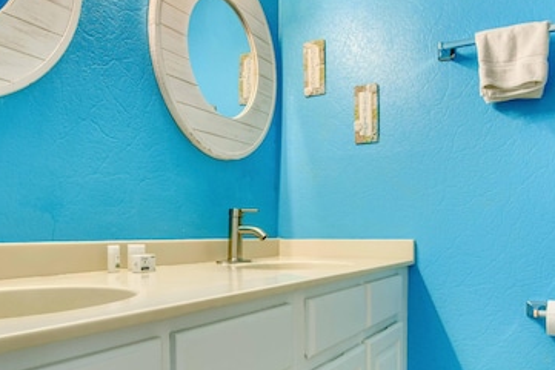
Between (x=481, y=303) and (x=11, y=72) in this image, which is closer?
(x=11, y=72)

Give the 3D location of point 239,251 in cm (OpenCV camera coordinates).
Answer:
(-13, 23, 165)

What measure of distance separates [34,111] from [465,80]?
1.37 m

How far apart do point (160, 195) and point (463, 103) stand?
3.57 ft

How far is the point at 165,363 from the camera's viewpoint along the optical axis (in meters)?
0.69

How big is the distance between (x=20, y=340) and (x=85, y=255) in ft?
2.44

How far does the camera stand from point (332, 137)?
195cm

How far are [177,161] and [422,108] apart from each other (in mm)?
908

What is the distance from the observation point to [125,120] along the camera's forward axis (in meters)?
1.37

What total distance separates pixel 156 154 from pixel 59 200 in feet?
1.12

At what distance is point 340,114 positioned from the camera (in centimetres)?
194

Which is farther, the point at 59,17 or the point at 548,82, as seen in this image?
the point at 548,82

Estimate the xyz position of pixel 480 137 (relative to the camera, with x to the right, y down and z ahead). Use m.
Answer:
(0.71, -0.16, 1.67)

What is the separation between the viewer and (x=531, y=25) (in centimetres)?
155

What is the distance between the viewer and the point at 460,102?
1.72 metres

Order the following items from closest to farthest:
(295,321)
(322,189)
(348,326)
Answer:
(295,321), (348,326), (322,189)

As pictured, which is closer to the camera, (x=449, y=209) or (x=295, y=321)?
(x=295, y=321)

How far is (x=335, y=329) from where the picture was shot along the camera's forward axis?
1179 millimetres

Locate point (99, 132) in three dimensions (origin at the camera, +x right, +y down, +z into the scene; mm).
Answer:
(-467, -133, 1292)

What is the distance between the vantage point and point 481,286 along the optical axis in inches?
64.1

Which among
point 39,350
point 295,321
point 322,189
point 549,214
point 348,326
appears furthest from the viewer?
point 322,189

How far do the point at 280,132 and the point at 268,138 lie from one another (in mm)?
90

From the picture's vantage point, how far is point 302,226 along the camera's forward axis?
1.99 m
